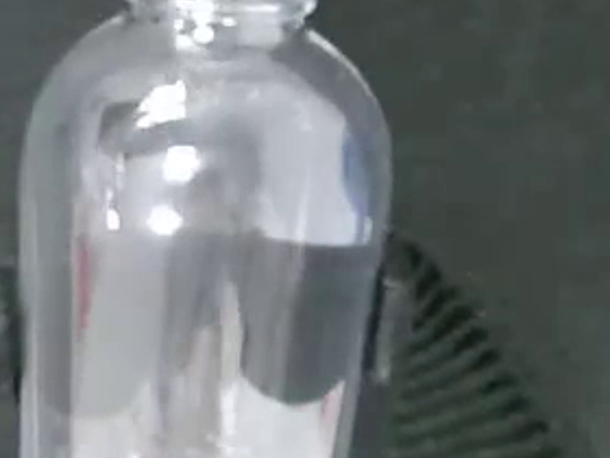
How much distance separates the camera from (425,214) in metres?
0.157

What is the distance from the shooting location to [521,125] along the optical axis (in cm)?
15.6

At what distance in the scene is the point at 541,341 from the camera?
0.172 metres

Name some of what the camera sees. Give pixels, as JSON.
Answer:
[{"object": "clear bottle", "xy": [203, 278]}]

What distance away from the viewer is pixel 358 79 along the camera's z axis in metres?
0.137

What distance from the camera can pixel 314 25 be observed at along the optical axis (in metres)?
0.139

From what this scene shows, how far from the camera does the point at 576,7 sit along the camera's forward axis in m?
0.151

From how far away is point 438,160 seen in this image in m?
0.154

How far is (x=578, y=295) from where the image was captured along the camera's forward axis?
0.171 metres
